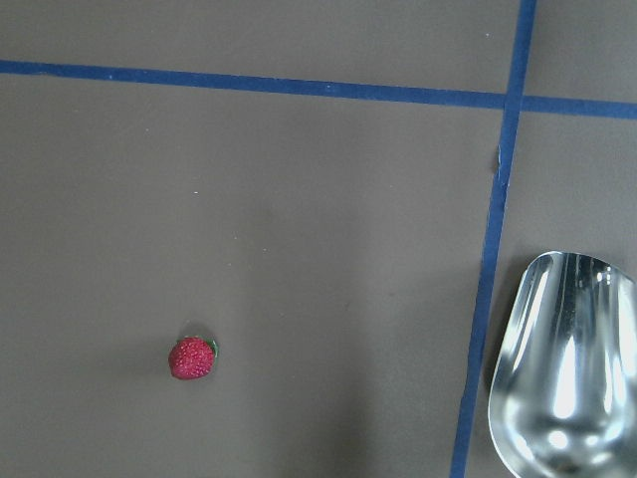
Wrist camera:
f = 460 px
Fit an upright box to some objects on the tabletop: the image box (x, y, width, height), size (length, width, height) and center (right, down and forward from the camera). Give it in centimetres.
1. red strawberry: [168, 337, 50, 42]; [2.9, 2.5, 2.7]; [-9.2, 8.7, 34.0] cm

